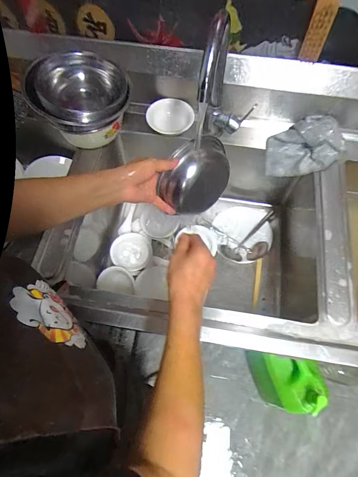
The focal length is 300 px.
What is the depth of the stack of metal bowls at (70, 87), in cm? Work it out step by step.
Edges: (23, 91), (129, 91)
Physical span ≈ 22.8 cm
Apparent span = 129 - 23 = 106 px
Depth = focal length · physical span / apparent span = 300 · 22.8 / 106 = 64.5 cm
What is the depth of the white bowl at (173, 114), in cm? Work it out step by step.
Edges: (145, 117), (195, 117)
Physical span ≈ 12.1 cm
Apparent span = 195 - 145 = 50 px
Depth = focal length · physical span / apparent span = 300 · 12.1 / 50 = 72.6 cm
